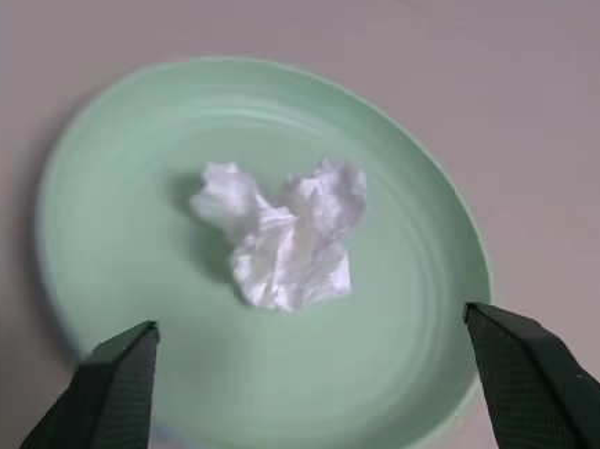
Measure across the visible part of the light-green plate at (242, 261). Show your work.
Physical size ≈ 19.3 cm
Opposite edges: (36, 229), (488, 301)
Size in pixels = √((488 − 36)² + (301 − 229)²) = 458 px
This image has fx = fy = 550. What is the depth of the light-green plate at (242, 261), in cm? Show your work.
Distance from the camera = focal length × physical size ÷ size in pixels = 550 × 19.3 ÷ 458 = 23.2 cm
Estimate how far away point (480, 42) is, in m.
0.389
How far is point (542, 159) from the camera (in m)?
0.354
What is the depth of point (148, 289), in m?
0.210
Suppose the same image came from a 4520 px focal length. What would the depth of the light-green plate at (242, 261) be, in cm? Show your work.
Distance from the camera = focal length × physical size ÷ size in pixels = 4520 × 19.3 ÷ 458 = 190.5 cm
